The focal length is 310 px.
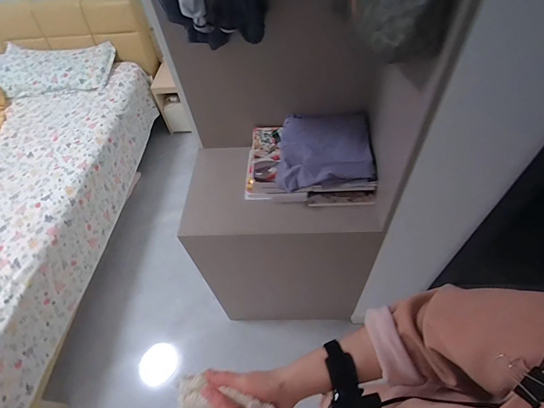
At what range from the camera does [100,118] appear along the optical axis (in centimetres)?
172.5

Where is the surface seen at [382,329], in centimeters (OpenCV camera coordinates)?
(14.4, 16.3, 40.0)

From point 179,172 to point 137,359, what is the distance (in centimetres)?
119.8

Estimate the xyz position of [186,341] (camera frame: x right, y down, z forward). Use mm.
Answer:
(-436, 699, 1568)

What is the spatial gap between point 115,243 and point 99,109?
30.75 inches

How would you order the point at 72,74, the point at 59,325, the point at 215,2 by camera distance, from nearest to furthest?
the point at 215,2 < the point at 59,325 < the point at 72,74

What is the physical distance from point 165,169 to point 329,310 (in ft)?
4.987

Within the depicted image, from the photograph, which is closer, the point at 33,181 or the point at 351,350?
the point at 351,350

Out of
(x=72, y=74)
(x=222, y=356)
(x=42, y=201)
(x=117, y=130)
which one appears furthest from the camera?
(x=72, y=74)

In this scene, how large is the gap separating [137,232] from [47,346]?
28.56 inches

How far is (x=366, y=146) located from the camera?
0.846 m

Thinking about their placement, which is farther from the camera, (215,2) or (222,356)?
(222,356)

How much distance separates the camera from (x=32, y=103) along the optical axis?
1865mm

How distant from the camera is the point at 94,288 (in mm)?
1627

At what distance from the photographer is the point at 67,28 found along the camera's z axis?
2.017 m

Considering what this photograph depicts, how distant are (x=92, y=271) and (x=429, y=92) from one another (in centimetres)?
157.8

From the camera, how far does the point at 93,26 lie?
197.7 centimetres

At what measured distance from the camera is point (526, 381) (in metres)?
0.223

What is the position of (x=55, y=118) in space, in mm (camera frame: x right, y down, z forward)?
(-1249, -495, 1782)

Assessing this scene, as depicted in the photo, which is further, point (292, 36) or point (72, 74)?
point (72, 74)

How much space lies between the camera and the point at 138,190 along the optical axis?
2074 mm

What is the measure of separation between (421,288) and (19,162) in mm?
1967

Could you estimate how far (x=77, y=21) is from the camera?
1.972 meters
